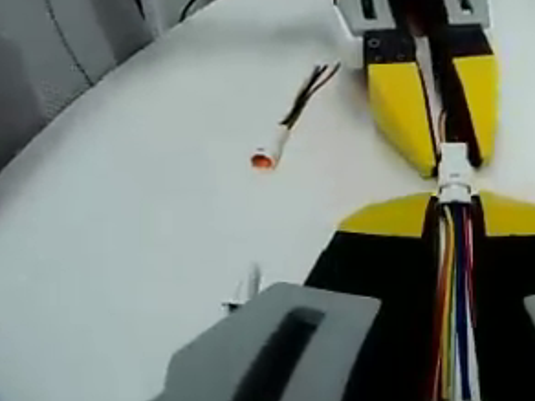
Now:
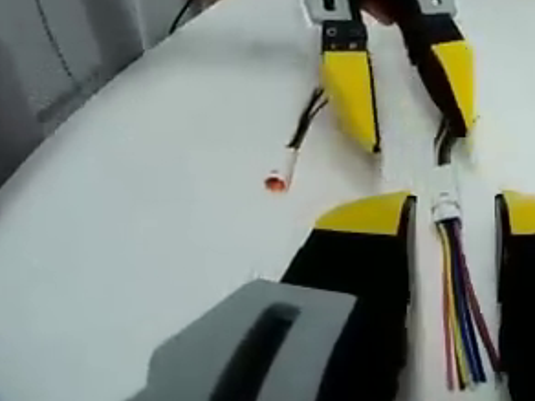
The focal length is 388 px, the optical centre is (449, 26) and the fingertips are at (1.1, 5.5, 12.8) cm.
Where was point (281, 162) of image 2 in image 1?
[270, 139]
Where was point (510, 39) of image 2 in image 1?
[528, 16]
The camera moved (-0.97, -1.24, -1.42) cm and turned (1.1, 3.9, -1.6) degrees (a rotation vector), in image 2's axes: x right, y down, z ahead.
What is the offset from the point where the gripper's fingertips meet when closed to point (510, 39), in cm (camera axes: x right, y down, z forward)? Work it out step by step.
Match in image 1: (528, 16)
Lens distortion: small
Corrected for the turn = (528, 16) rotated by (-1.1, -3.9, 1.6) degrees = (501, 25)
Shift in y = 25 - 39 = -14 px
Pixels from centre = 25 - 26 = -1 px
Depth = (focal length * move down - pixels from centre * move ahead) / shift = (388 * (-1.24) - (-1) * (-1.42)) / (-14) = (-481.12 - 1.42) / (-14) = -482.54 / (-14) = 34.5 cm
Right of the camera = (x - centre x) * depth / focal length = (510 - 449) * 34.5 / 388 = 5.4 cm
Down from the camera = (y - centre y) * depth / focal length = (39 - 26) * 34.5 / 388 = 1.2 cm
Offset = (right, down, depth) - fingertips = (5.4, 1.2, 34.5) - (1.1, 5.5, 12.8) = (4.3, -4.3, 21.7) cm
Is that point where the fingertips would close? no
